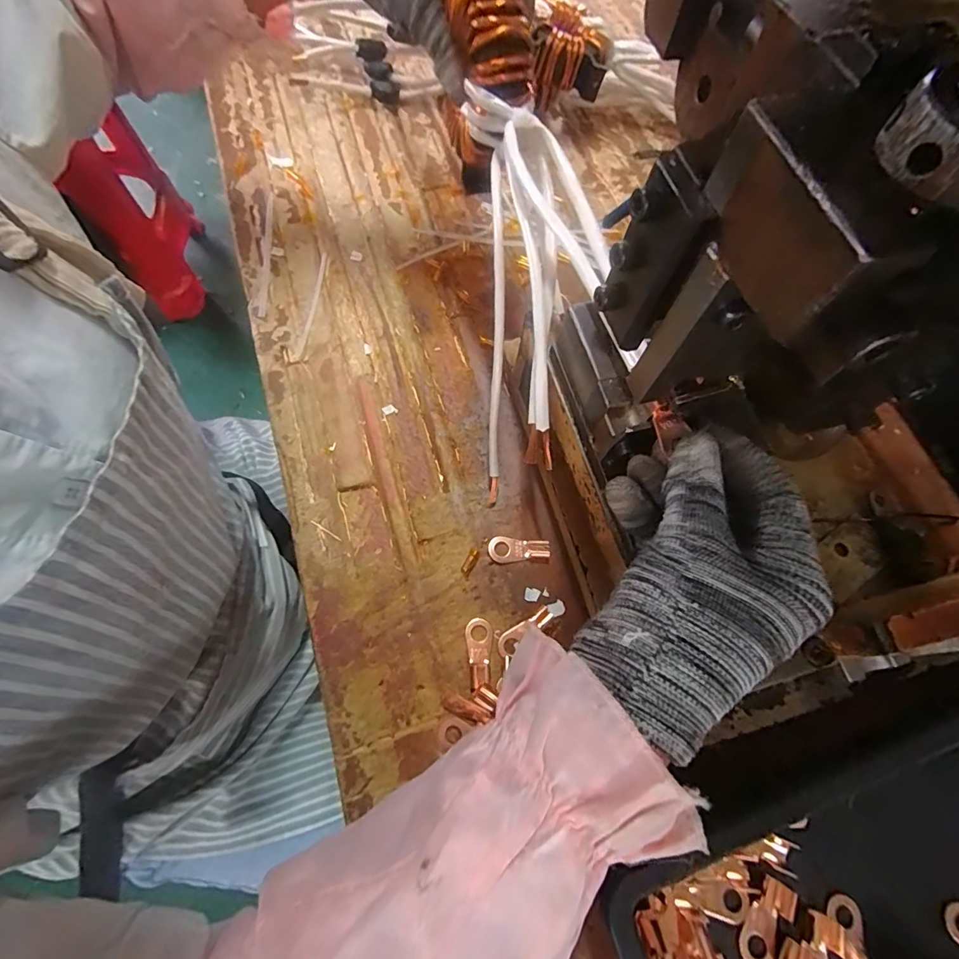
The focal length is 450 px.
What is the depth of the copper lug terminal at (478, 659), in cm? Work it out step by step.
Edge pixels: (476, 617), (485, 686)
Real span: about 4.3 cm
Apparent span = sqrt((485 - 476)^2 + (686 - 617)^2) = 70 px
Distance = focal length * real span / apparent span = 450 * 4.3 / 70 = 27.6 cm
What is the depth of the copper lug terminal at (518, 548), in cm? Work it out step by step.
Edge pixels: (486, 550), (550, 550)
Real span: about 4.3 cm
Apparent span = 550 - 486 = 64 px
Distance = focal length * real span / apparent span = 450 * 4.3 / 64 = 30.2 cm
